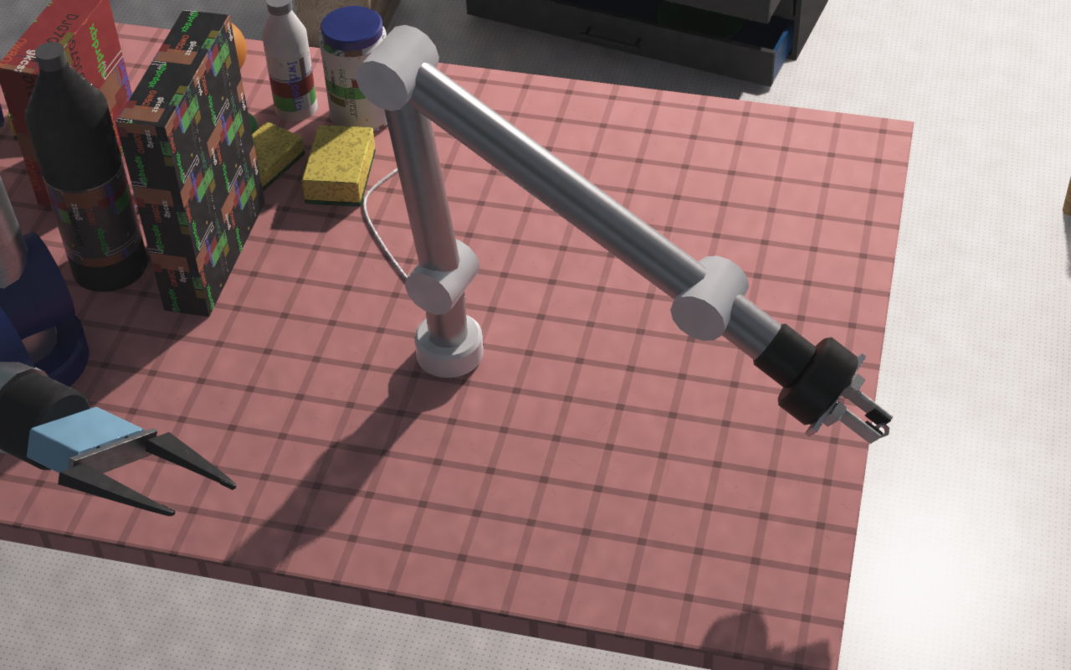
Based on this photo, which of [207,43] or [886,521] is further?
[886,521]

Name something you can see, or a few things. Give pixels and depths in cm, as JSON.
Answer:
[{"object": "sponge", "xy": [339, 166], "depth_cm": 211.8}, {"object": "bottle", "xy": [289, 63], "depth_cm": 217.4}]

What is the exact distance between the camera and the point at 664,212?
2.10 metres

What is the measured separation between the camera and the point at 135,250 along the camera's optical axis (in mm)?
2023

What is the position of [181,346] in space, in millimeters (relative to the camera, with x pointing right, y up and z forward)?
(-396, -13, 1971)

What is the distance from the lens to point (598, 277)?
2027 millimetres

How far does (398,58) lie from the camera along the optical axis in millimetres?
1648

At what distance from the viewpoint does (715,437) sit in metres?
1.86

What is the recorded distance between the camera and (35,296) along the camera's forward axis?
1.85 metres

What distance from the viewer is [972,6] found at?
3780mm

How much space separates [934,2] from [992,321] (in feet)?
3.13

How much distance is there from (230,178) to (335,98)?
0.760 feet

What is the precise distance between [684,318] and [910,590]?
3.959ft

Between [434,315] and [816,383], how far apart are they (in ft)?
1.42

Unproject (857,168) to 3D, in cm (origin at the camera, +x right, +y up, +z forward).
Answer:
(39.1, 20.2, 214.4)

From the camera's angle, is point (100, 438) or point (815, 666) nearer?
point (100, 438)

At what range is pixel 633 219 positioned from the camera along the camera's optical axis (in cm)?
168.4

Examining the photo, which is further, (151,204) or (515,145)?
(151,204)
